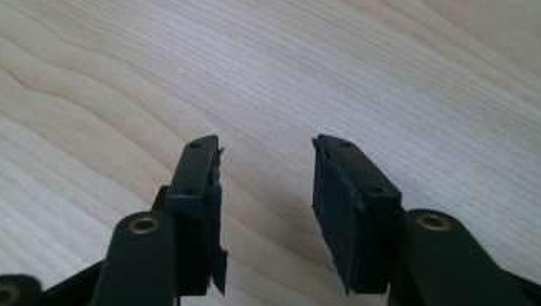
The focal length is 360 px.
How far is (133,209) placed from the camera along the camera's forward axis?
0.13 metres

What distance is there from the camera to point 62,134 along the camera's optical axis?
0.14 m

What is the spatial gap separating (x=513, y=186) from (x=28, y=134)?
0.19 m

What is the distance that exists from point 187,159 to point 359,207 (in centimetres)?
4.0

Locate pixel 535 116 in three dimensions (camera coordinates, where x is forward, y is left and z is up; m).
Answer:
(0.139, -0.096, 0.013)

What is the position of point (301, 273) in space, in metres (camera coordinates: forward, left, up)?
(0.124, -0.010, -0.041)

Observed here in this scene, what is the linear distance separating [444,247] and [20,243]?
141 mm

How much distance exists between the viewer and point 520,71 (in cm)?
14.5

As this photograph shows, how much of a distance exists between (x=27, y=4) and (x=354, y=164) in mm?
179

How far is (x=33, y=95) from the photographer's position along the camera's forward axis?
149 mm

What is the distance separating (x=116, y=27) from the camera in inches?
6.22

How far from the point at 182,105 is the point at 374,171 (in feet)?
0.29

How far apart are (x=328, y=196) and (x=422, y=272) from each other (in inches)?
1.27

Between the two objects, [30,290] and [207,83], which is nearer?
[30,290]

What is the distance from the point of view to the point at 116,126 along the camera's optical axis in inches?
5.61

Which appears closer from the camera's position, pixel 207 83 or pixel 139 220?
pixel 139 220

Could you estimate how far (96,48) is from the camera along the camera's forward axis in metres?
0.15

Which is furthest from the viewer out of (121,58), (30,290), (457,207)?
(121,58)

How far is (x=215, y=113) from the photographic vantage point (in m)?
0.14

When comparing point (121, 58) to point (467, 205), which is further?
point (121, 58)

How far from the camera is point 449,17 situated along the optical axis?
153 mm

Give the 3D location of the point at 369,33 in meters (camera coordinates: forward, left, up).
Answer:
(0.152, -0.041, 0.050)

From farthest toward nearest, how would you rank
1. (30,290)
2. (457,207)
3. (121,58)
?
(121,58) → (457,207) → (30,290)
